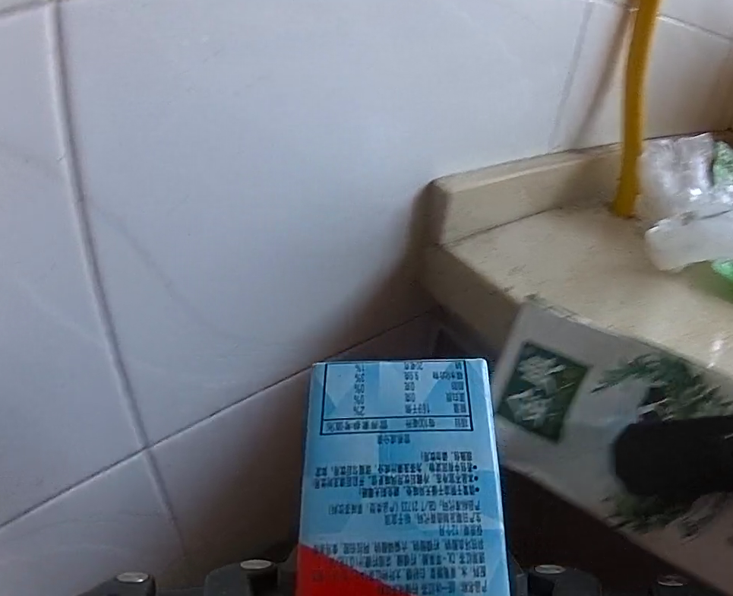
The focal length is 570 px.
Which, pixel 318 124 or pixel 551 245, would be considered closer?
pixel 318 124

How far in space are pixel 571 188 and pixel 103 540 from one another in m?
0.422

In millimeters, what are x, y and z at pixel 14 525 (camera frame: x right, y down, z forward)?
(-207, 118, 262)

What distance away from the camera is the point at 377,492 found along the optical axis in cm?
9.7

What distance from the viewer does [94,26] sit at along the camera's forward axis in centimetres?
17.6

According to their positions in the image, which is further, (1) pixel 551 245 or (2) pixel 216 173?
(1) pixel 551 245

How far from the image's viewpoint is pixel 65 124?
0.190 metres

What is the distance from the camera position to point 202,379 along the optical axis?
313mm

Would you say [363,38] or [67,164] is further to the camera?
[363,38]

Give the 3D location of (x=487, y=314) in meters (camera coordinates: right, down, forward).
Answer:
(0.072, 0.009, 0.335)

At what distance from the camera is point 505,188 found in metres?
0.368

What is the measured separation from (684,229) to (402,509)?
0.289 metres

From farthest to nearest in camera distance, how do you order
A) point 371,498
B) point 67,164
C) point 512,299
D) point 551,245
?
point 551,245 → point 512,299 → point 67,164 → point 371,498

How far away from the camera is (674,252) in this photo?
321 millimetres

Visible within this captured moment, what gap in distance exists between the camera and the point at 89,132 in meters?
0.199

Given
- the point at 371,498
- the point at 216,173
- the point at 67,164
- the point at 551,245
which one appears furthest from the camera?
the point at 551,245

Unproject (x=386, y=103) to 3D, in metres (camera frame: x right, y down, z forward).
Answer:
(0.009, -0.105, 0.291)

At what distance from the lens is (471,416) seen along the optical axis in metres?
0.106

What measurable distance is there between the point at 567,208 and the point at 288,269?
0.226 meters

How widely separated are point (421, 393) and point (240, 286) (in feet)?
0.668

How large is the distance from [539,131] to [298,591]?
372 millimetres

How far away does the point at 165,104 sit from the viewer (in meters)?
0.216

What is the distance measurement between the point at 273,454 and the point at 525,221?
0.796 ft
